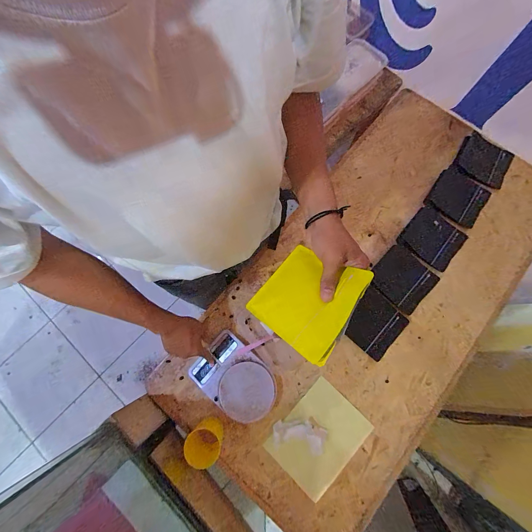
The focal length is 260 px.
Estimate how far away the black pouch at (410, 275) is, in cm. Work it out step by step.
Edge pixels: (380, 259), (424, 298)
Physical size ≈ 15.2 cm
Size in the image = √((424 − 380)² + (298 − 259)²) = 59 px
Distance = focal length × physical size ÷ size in the image = 260 × 15.2 ÷ 59 = 67.0 cm
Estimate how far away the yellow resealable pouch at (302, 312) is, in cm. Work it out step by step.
Edge pixels: (364, 269), (312, 364)
Physical size ≈ 15.0 cm
Size in the image = √((364 − 312)² + (364 − 269)²) = 108 px
Distance = focal length × physical size ÷ size in the image = 260 × 15.0 ÷ 108 = 36.1 cm
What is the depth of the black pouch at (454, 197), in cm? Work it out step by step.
Edge pixels: (435, 182), (479, 213)
Physical size ≈ 15.2 cm
Size in the image = √((479 − 435)² + (213 − 182)²) = 54 px
Distance = focal length × physical size ÷ size in the image = 260 × 15.2 ÷ 54 = 73.2 cm
